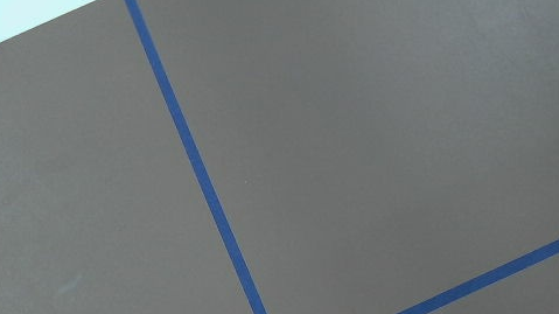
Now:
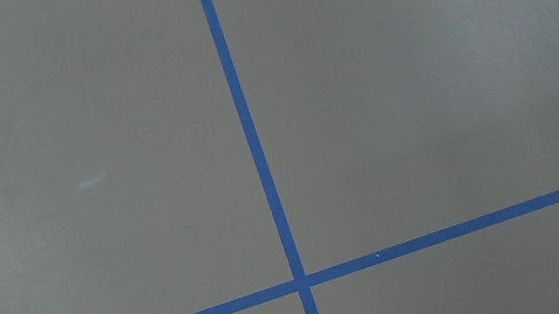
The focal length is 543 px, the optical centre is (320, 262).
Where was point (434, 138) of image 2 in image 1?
[405, 207]
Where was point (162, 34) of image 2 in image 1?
[125, 127]
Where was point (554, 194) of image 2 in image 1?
[534, 254]
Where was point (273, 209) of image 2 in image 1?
[250, 297]
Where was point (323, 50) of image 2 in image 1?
[286, 127]
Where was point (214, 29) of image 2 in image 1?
[175, 117]
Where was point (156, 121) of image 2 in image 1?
[126, 218]
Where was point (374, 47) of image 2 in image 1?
[336, 118]
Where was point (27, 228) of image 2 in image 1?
out of view
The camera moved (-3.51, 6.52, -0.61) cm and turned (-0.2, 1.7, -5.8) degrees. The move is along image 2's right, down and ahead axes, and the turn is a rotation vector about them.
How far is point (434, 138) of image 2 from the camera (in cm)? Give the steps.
Match in image 1: (405, 207)
Lens distortion: small
Corrected for the turn = (405, 207) rotated by (0.2, -1.7, 5.8) degrees = (394, 213)
Parallax in y = 213 - 138 = 75 px
Pixels from centre = 213 - 262 = -49 px
Depth = (focal length · move down - pixels from centre · move ahead) / parallax = (543 · 6.52 - (-49) · (-0.61)) / 75 = (3540.36 - 29.89) / 75 = 3510.47 / 75 = 46.8 cm
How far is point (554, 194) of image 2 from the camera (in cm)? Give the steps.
Match in image 1: (534, 254)
Lens distortion: small
Corrected for the turn = (534, 254) rotated by (0.2, -1.7, 5.8) degrees = (515, 273)
Parallax in y = 273 - 194 = 79 px
Pixels from centre = 273 - 262 = 11 px
Depth = (focal length · move down - pixels from centre · move ahead) / parallax = (543 · 6.52 - 11 · (-0.61)) / 79 = (3540.36 - (-6.71)) / 79 = 3547.07 / 79 = 44.9 cm
